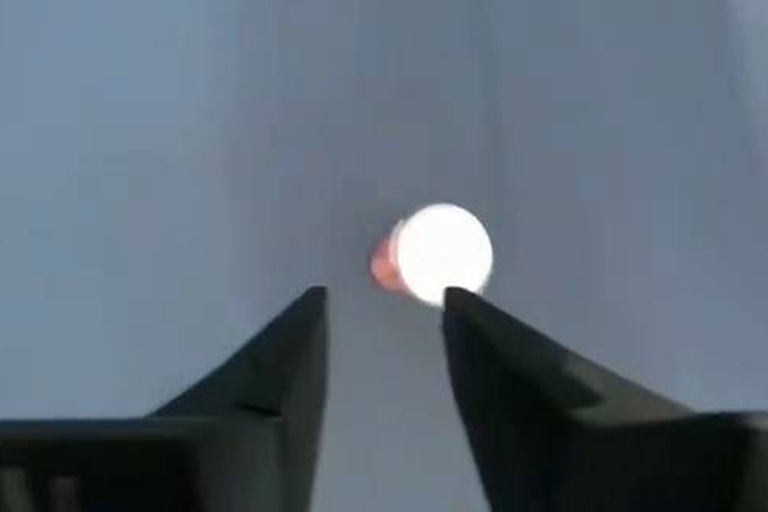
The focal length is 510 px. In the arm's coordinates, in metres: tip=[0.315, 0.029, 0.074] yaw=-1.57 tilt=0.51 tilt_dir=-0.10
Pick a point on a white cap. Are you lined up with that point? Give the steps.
White cap: pixel (439, 255)
Spot straight below the gripper: (365, 309)
Error right in the picture ≈ 0.015 m
Error up in the picture ≈ 0.015 m
Picture right, in the arm's axes = (cos(yaw), sin(yaw)) = (cos(-1.57), sin(-1.57)) = (0.001, -1.000)
Picture up, in the arm's axes = (-sin(yaw), cos(yaw)) = (1.000, 0.001)
Move = error right · picture right + error up · picture up = 0.015 · (0.001, -1.000) + 0.015 · (1.000, 0.001) = (0.015, -0.015) m
New position = tip + move = (0.315, 0.029) + (0.015, -0.015) = (0.330, 0.014) m
Distance to move = √(0.015² + (-0.015)²) = 0.021 m
Lined up (within 0.02 m)? 0.021 ≥ 0.02, so no
